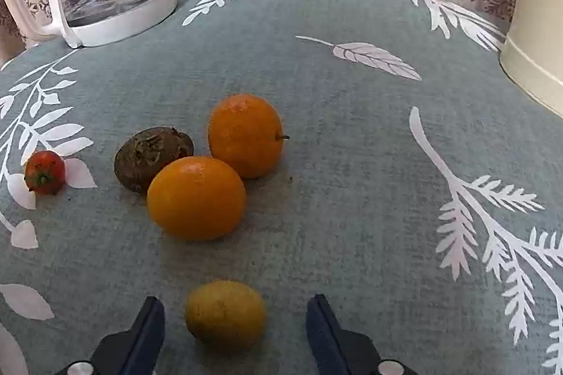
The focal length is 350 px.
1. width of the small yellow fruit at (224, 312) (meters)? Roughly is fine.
0.03 m.
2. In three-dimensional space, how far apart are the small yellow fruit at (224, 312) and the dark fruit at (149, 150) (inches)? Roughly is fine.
4 in.
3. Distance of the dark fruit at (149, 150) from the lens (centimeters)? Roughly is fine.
16 cm.
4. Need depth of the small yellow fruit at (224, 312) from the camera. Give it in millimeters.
110 mm.
